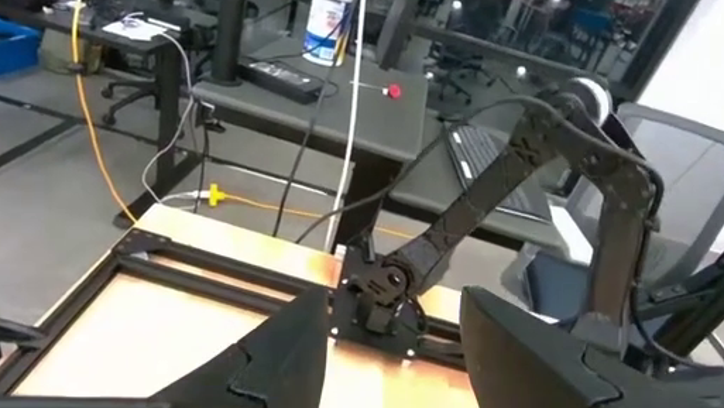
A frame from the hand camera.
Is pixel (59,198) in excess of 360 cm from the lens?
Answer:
No.
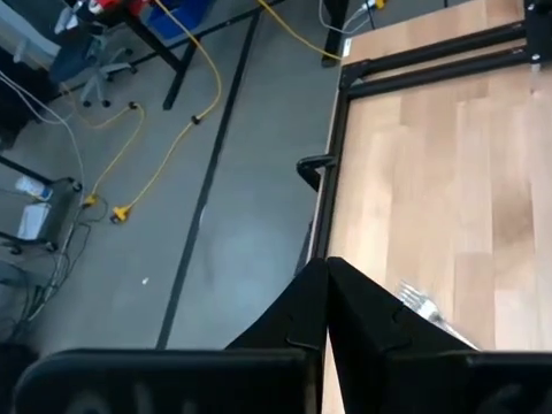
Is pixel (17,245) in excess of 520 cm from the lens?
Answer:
No.
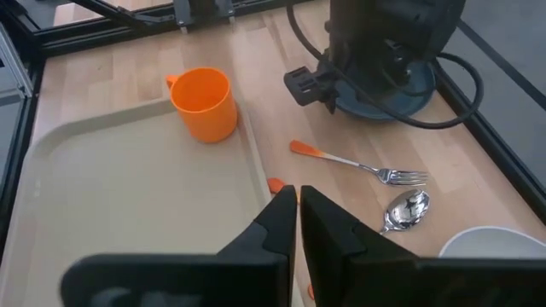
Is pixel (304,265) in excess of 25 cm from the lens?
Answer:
Yes.
